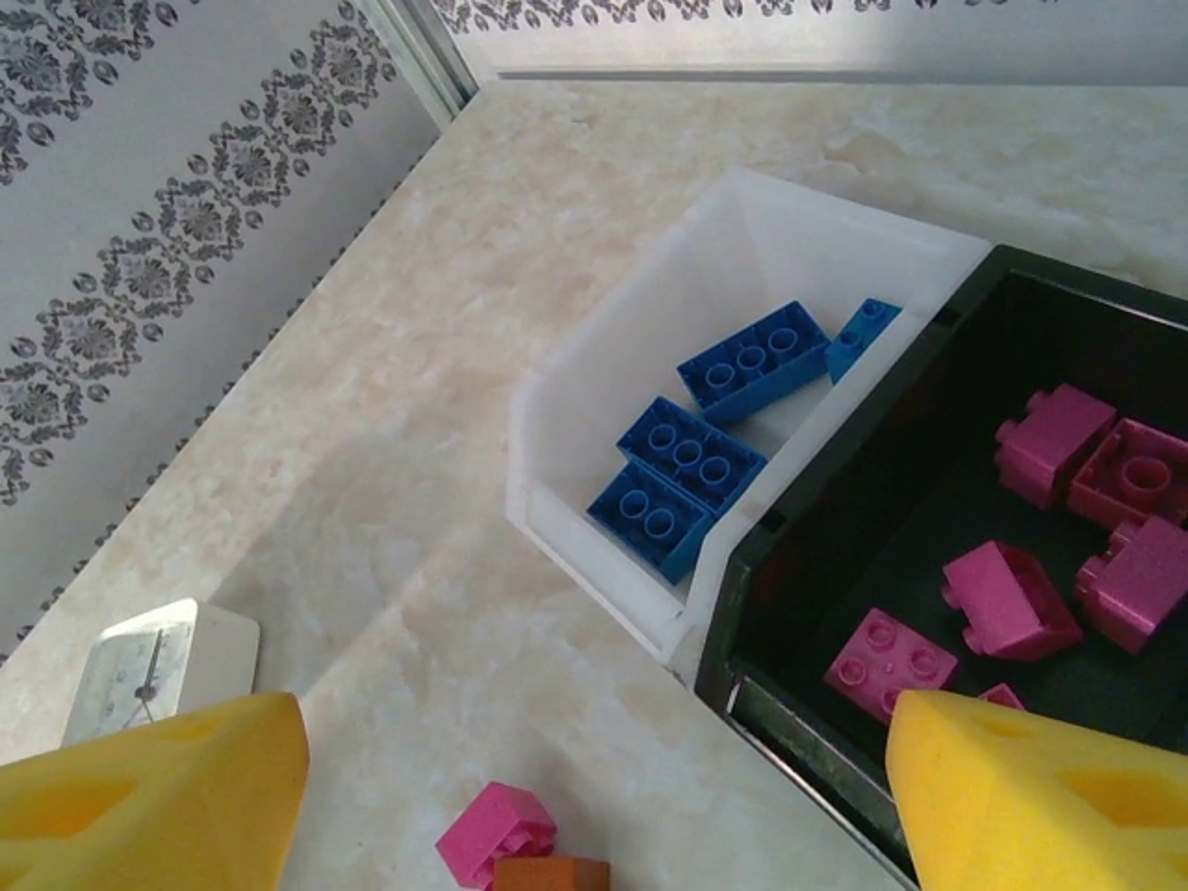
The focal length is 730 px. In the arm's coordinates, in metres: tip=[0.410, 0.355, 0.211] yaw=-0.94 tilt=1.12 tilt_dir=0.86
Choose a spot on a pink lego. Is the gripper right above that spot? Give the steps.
Pink lego: pixel (1021, 620)
Going straight down, the gripper lands at: (842, 877)
Offset right in the image ≈ 0.072 m
Offset up in the image ≈ 0.061 m
Image right, in the arm's axes = (cos(yaw), sin(yaw)) = (cos(-0.94), sin(-0.94)) = (0.590, -0.808)
Image up, in the arm's axes = (-sin(yaw), cos(yaw)) = (0.808, 0.590)
Move = offset right × image right + offset up × image up = 0.072 × (0.590, -0.808) + 0.061 × (0.808, 0.590) = (0.092, -0.022) m
New position = tip + move = (0.410, 0.355) + (0.092, -0.022) = (0.502, 0.333) m
Distance to move = √(0.092² + (-0.022)²) = 0.095 m
Lined up (within 0.02 m)? 0.095 ≥ 0.02, so no
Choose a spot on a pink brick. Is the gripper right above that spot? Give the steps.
Pink brick: pixel (1133, 585)
Going straight down, the gripper lands at: (842, 877)
Offset right in the image ≈ 0.104 m
Offset up in the image ≈ 0.068 m
Image right, in the arm's axes = (cos(yaw), sin(yaw)) = (cos(-0.94), sin(-0.94)) = (0.590, -0.808)
Image up, in the arm's axes = (-sin(yaw), cos(yaw)) = (0.808, 0.590)
Move = offset right × image right + offset up × image up = 0.104 × (0.590, -0.808) + 0.068 × (0.808, 0.590) = (0.116, -0.044) m
New position = tip + move = (0.410, 0.355) + (0.116, -0.044) = (0.526, 0.311) m
Distance to move = √(0.116² + (-0.044)²) = 0.124 m
Lined up (within 0.02 m)? 0.124 ≥ 0.02, so no
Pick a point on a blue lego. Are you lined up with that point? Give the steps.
Blue lego: pixel (773, 357)
Going straight down, the gripper lands at: (842, 877)
Offset right in the image ≈ 0.012 m (measured in the arm's xy plane; from this camera angle, the point appears left of the landing spot)
Offset up in the image ≈ 0.207 m
Image right, in the arm's axes = (cos(yaw), sin(yaw)) = (cos(-0.94), sin(-0.94)) = (0.590, -0.808)
Image up, in the arm's axes = (-sin(yaw), cos(yaw)) = (0.808, 0.590)
Move = offset right × image right + offset up × image up = 0.012 × (0.590, -0.808) + 0.207 × (0.808, 0.590) = (0.174, 0.112) m
New position = tip + move = (0.410, 0.355) + (0.174, 0.112) = (0.584, 0.467) m
Distance to move = √(0.174² + 0.112²) = 0.207 m
Lined up (within 0.02 m)? 0.207 ≥ 0.02, so no
